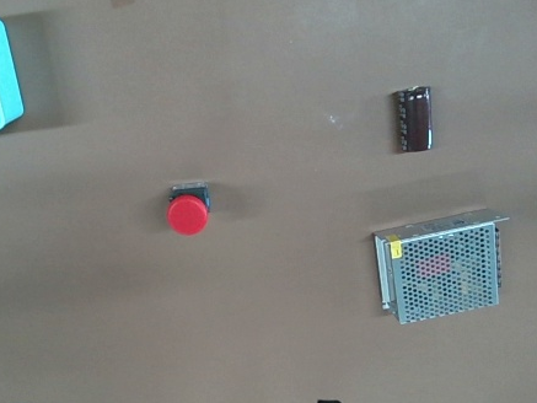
narrower than 1 in, the red button at [187, 210]?
Answer: nope
